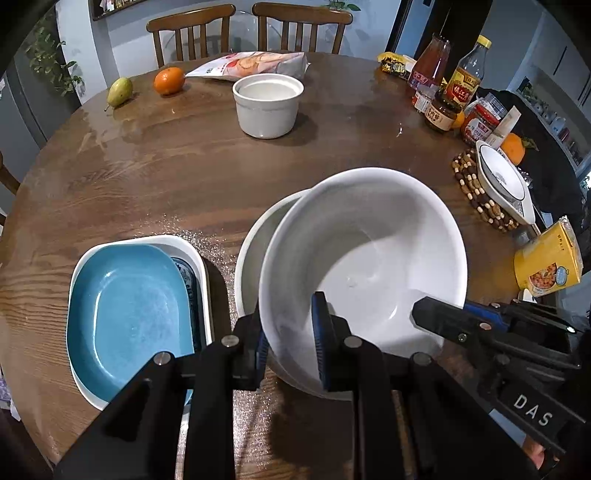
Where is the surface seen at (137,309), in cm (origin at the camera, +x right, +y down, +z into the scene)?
(-13.3, 5.7, 14.9)

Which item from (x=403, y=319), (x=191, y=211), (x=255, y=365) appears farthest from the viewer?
(x=191, y=211)

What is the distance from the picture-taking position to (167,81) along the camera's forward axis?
0.922 feet

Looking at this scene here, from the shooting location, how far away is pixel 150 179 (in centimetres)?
22.1

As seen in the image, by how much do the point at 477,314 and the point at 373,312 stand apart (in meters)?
0.07

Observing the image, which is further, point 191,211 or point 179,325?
point 191,211

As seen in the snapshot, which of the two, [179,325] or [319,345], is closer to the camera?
[319,345]

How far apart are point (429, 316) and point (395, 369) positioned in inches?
2.13

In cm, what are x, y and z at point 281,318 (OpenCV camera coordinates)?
(-0.7, 3.5, 9.9)

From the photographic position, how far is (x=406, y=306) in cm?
13.4

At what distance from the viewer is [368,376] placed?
0.06 metres

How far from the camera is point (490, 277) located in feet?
0.70

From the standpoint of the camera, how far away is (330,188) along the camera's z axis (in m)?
0.10

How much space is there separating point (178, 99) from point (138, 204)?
237 mm

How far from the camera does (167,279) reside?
0.15 metres

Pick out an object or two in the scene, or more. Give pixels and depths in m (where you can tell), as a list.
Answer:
- blue plate (126,307): 0.148 m
- white rectangular dish (192,254): 0.162 m
- pear (119,92)
- round wooden table (166,166): 0.231 m
- food bag (250,64): 0.288 m
- large white bowl (369,250): 0.146 m

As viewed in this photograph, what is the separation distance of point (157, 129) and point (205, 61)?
12.50 inches

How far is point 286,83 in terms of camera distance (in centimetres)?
24.5
